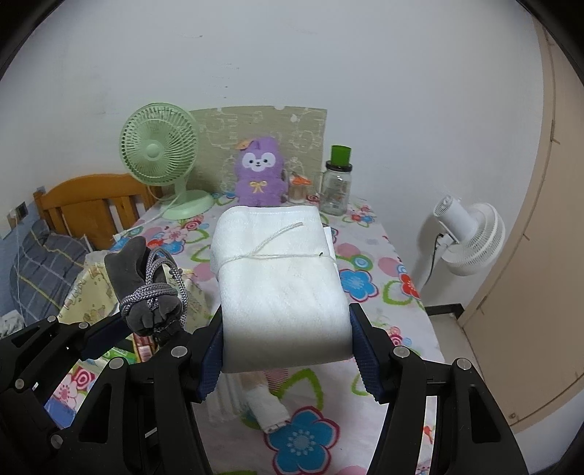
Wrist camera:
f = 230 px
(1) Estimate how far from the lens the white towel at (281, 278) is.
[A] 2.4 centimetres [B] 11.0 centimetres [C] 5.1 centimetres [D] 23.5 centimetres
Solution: [B] 11.0 centimetres
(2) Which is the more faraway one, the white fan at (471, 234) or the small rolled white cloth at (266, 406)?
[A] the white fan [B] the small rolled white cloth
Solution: [A] the white fan
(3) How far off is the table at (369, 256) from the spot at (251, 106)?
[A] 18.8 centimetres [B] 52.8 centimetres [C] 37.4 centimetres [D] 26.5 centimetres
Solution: [B] 52.8 centimetres
